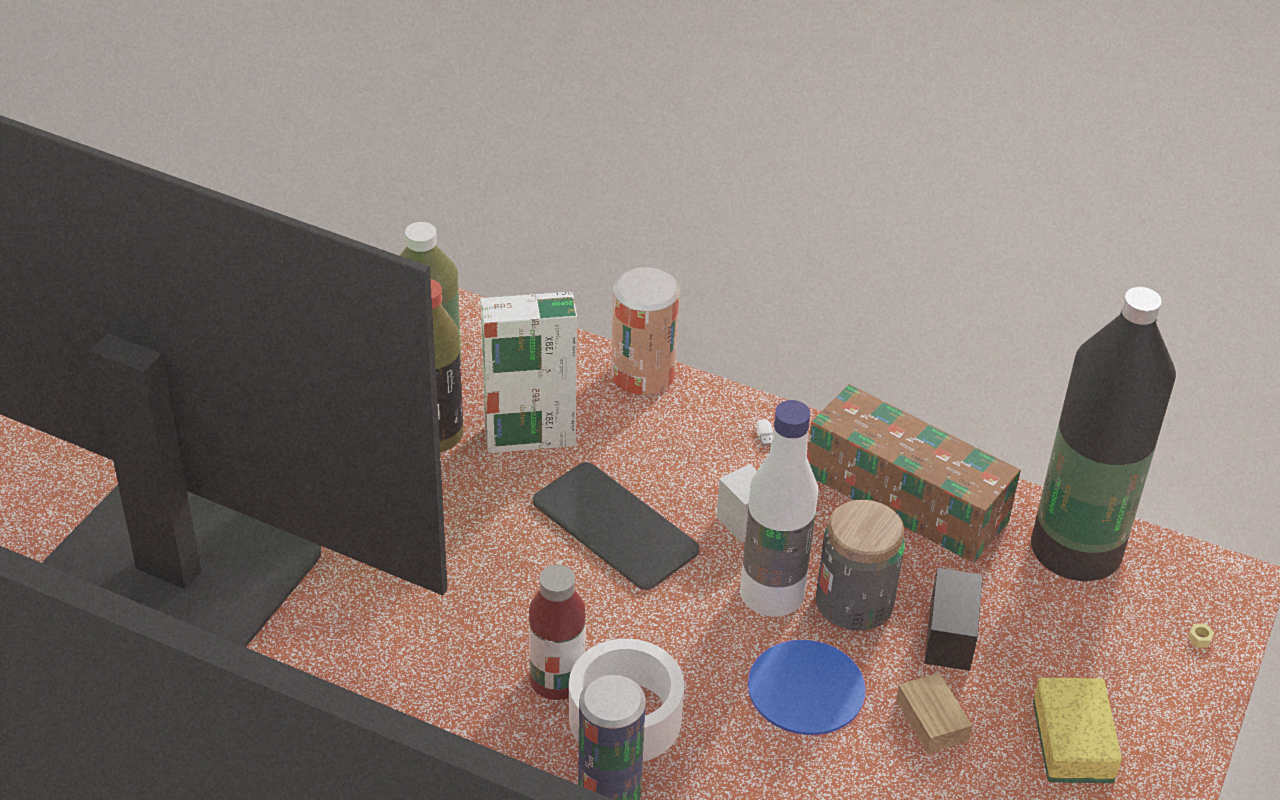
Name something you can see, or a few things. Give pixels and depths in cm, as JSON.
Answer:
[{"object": "bottle", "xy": [780, 518], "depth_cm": 173.7}, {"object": "phone", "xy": [616, 525], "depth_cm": 189.2}]

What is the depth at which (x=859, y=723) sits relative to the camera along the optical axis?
1741 millimetres

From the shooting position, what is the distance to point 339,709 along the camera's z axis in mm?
1177

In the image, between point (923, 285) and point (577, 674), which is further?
point (923, 285)

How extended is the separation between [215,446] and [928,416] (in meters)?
1.458

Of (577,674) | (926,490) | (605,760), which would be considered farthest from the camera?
(926,490)

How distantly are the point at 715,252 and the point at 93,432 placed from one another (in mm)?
1563

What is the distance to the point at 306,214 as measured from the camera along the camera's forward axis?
127.05 inches

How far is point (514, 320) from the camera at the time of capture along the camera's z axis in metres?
1.855

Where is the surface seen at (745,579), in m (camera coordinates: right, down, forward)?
(0.096, 0.164, 1.819)

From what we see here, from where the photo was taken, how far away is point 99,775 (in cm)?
136.0

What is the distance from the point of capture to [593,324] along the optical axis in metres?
3.052

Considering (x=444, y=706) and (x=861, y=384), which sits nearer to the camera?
(x=444, y=706)

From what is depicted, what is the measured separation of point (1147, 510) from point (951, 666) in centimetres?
110.5

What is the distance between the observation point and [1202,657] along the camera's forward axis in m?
1.807

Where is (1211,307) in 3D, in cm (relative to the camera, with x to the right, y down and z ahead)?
(89.7, -14.5, 312.5)

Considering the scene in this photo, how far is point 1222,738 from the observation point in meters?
1.741

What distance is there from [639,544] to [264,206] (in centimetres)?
156.0
